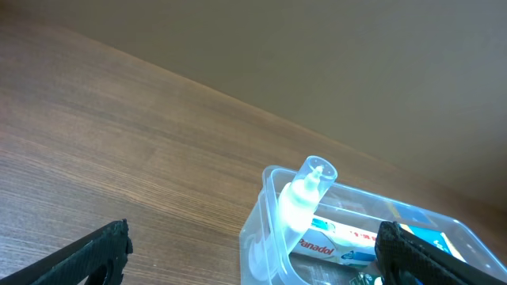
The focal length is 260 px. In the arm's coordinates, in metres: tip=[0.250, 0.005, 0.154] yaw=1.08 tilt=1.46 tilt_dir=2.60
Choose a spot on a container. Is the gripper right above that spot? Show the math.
Container: pixel (351, 206)
Going straight down, the gripper lands: below the picture
Error right in the picture ≈ 0.186 m
Error up in the picture ≈ 0.176 m
Picture right, in the arm's axes = (cos(yaw), sin(yaw)) = (cos(1.08), sin(1.08)) = (0.471, 0.882)
Picture up, in the arm's axes = (-sin(yaw), cos(yaw)) = (-0.882, 0.471)
Move = error right * picture right + error up * picture up = 0.186 * (0.471, 0.882) + 0.176 * (-0.882, 0.471) = (-0.068, 0.247) m
New position = tip + move = (0.250, 0.005) + (-0.068, 0.247) = (0.182, 0.252) m
Distance to move = sqrt((-0.068)^2 + 0.247^2) = 0.256 m
Lined up (within 0.02 m)? 0.256 >= 0.02, so no
